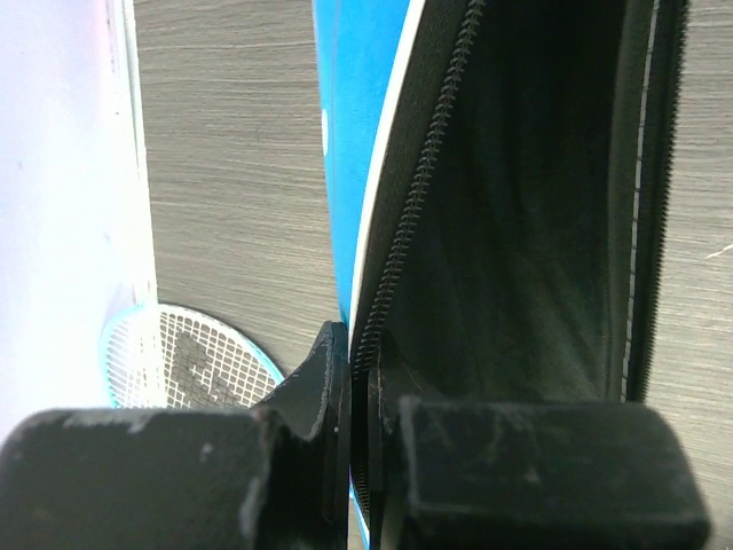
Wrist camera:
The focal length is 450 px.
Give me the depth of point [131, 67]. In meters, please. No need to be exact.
0.37

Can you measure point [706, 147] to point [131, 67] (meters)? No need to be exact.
0.42

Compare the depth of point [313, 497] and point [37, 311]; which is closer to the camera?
point [313, 497]

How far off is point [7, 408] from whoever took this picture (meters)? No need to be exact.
0.39

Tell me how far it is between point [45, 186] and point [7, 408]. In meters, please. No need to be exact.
0.20

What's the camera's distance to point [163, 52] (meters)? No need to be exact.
0.35

